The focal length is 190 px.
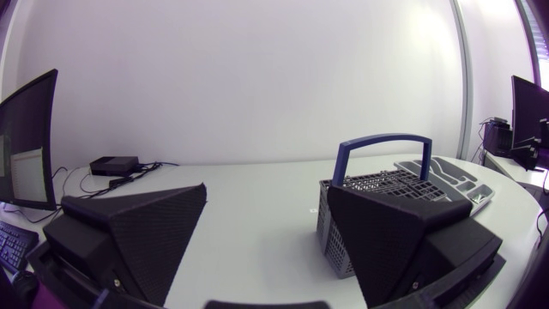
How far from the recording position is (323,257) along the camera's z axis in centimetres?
29.5

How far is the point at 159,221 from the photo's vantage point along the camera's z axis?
2.50 inches

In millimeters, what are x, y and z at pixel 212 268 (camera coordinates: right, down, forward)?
(-94, 222, 274)

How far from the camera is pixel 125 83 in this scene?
69.9 centimetres

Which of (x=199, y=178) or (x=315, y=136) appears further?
(x=315, y=136)

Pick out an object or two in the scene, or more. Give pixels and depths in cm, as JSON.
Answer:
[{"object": "basket", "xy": [335, 245], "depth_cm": 26.3}]

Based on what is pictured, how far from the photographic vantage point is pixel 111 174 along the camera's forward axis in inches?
24.57

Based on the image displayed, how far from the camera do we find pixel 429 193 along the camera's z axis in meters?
0.245

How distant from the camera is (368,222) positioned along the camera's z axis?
2.69 inches

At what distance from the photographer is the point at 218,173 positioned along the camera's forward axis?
2.307 feet

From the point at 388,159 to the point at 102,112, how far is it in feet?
4.633

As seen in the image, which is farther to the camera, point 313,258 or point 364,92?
point 364,92

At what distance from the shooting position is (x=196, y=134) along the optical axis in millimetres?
779

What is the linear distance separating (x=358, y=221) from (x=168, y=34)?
89.7 centimetres

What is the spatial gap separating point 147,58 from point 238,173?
0.637m

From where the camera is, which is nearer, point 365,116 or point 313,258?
point 313,258

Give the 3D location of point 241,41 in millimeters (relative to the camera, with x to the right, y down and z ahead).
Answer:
(-100, -394, 706)

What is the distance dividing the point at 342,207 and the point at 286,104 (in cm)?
71.1
